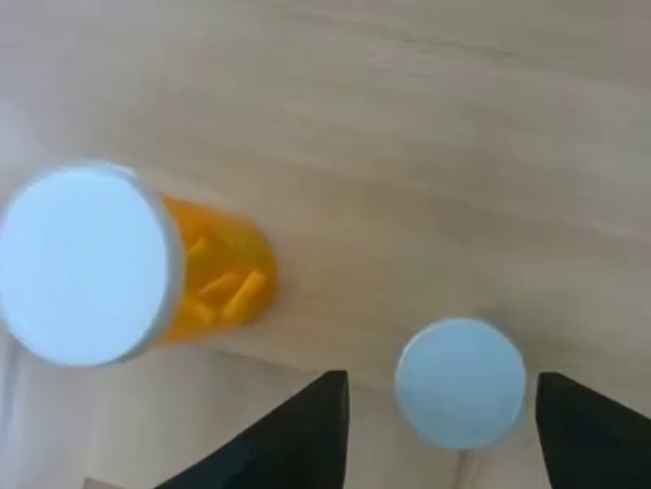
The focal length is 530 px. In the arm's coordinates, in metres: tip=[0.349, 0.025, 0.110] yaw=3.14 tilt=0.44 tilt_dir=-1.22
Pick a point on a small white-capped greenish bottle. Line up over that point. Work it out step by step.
Small white-capped greenish bottle: pixel (461, 382)
Going straight down, the gripper lands at: (445, 394)
Gap right in the image ≈ 0.004 m
Gap up in the image ≈ 0.003 m
Image right, in the arm's axes = (cos(yaw), sin(yaw)) = (cos(3.14), sin(3.14)) = (-1.000, 0.002)
Image up, in the arm's axes = (-sin(yaw), cos(yaw)) = (-0.002, -1.000)
Move = gap right * image right + gap up * image up = 0.004 * (-1.000, 0.002) + 0.003 * (-0.002, -1.000) = (-0.004, -0.003) m
New position = tip + move = (0.349, 0.025) + (-0.004, -0.003) = (0.345, 0.022) m
Distance to move = sqrt((-0.004)^2 + (-0.003)^2) = 0.005 m
Already lined up (within 0.02 m)? 0.005 < 0.02, so yes
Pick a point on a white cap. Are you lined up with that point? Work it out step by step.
White cap: pixel (89, 262)
Going straight down, the gripper lands at: (445, 394)
Gap right in the image ≈ -0.074 m
Gap up in the image ≈ 0.029 m
Image right, in the arm's axes = (cos(yaw), sin(yaw)) = (cos(3.14), sin(3.14)) = (-1.000, 0.002)
Image up, in the arm's axes = (-sin(yaw), cos(yaw)) = (-0.002, -1.000)
Move = gap right * image right + gap up * image up = -0.074 * (-1.000, 0.002) + 0.029 * (-0.002, -1.000) = (0.074, -0.029) m
New position = tip + move = (0.349, 0.025) + (0.074, -0.029) = (0.423, -0.004) m
Distance to move = sqrt(0.074^2 + (-0.029)^2) = 0.079 m
Lined up (within 0.02 m)? 0.079 >= 0.02, so no
